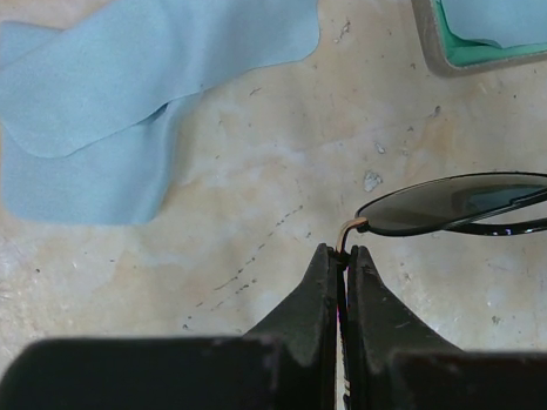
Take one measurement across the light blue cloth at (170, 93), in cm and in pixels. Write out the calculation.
Real span ≈ 12.2 cm
Edge pixels: (2, 144), (311, 51)
Span in pixels = √((311 - 2)² + (144 - 51)²) = 323 px
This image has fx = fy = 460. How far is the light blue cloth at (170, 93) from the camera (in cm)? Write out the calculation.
Distance = focal length · real span / span in pixels = 460 · 12.2 / 323 = 17.4 cm
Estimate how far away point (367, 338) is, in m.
0.078
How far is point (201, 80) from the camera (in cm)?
16.3
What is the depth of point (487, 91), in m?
0.213
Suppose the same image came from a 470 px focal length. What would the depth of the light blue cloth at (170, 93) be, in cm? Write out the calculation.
Distance = focal length · real span / span in pixels = 470 · 12.2 / 323 = 17.8 cm
